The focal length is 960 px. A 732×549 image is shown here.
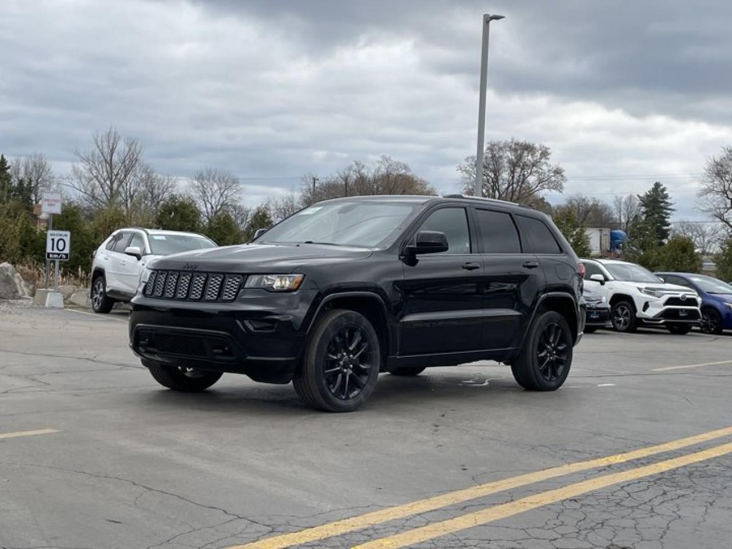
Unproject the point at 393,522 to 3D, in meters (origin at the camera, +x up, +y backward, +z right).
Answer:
(-1.20, -4.64, 0.13)

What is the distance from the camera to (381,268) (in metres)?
7.84

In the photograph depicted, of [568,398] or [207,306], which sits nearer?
[207,306]

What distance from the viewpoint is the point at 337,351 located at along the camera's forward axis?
7488 mm

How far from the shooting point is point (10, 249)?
29.2 meters

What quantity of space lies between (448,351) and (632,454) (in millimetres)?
2269

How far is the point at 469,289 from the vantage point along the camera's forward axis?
858cm

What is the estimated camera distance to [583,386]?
10.1m

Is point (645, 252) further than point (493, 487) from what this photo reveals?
Yes

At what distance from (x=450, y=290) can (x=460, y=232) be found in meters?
0.70

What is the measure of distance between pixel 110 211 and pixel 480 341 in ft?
81.3

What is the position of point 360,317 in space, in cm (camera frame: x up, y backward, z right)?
(-34, -761, -4)

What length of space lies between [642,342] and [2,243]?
19.7 metres

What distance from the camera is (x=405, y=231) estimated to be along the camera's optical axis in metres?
8.23

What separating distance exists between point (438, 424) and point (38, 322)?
35.9 feet

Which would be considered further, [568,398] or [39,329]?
[39,329]

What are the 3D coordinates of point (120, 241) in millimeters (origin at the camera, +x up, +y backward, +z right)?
(660, -19234, -4926)

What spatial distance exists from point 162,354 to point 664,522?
4235 millimetres

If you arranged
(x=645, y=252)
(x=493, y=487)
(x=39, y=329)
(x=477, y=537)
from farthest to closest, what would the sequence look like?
(x=645, y=252), (x=39, y=329), (x=493, y=487), (x=477, y=537)

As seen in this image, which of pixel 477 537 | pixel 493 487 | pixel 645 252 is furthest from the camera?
pixel 645 252

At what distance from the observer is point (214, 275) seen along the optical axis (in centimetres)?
740

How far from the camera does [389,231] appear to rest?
27.1 feet

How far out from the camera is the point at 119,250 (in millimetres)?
19047
